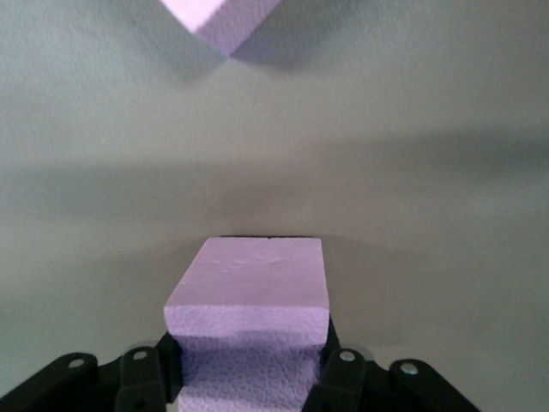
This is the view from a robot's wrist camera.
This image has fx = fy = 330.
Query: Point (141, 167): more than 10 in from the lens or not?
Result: Nope
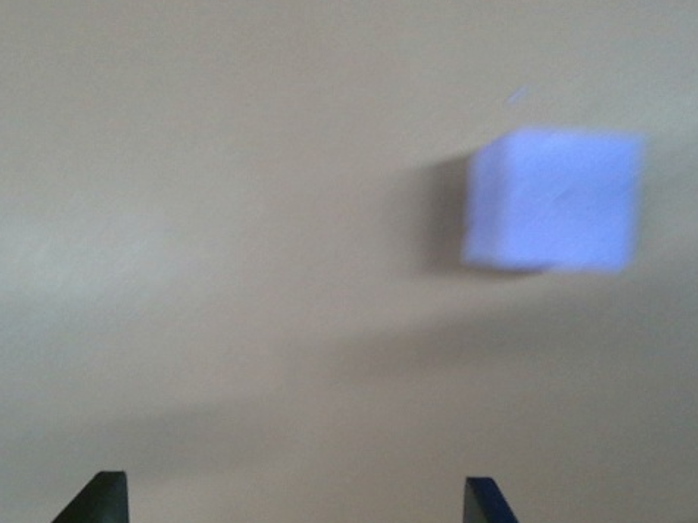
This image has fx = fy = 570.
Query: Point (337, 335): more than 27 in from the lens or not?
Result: Nope
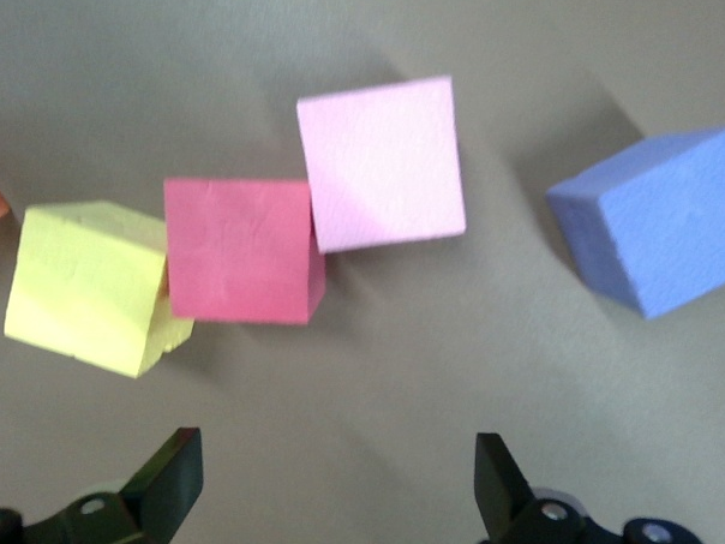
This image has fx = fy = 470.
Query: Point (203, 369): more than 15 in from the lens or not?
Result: Nope
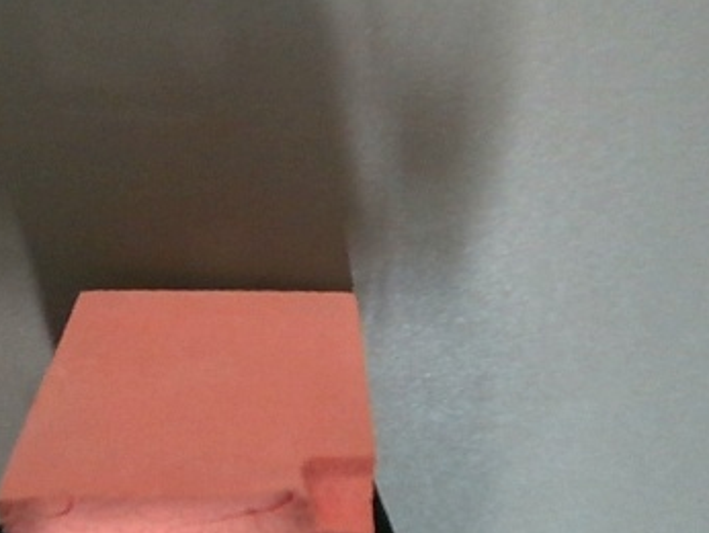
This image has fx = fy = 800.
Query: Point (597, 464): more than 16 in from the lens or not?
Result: Nope
